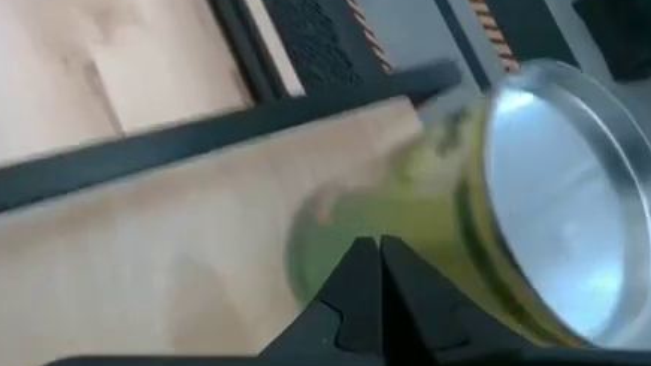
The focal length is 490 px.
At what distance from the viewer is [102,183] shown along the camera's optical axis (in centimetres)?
15.8

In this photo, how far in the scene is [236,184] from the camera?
18.0cm

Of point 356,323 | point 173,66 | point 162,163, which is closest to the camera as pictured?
point 356,323

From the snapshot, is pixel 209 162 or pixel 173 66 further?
pixel 173 66

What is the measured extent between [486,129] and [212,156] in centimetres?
10.1

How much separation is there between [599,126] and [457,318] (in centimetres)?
10.4

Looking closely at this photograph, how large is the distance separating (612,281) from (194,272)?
0.126m

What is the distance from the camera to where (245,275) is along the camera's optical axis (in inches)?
6.72

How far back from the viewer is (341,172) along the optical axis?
0.203 metres

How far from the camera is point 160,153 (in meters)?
0.170

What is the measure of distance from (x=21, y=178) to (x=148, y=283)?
0.050m

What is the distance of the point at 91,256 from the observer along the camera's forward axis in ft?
0.492

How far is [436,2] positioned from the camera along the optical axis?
83.03 inches

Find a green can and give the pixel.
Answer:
(496, 218)

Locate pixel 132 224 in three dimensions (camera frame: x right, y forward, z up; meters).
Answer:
(-0.063, 0.159, -0.014)

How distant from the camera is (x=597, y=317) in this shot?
0.399ft

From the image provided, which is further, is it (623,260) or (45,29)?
(45,29)

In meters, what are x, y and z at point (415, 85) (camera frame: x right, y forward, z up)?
(0.043, 0.232, 0.047)
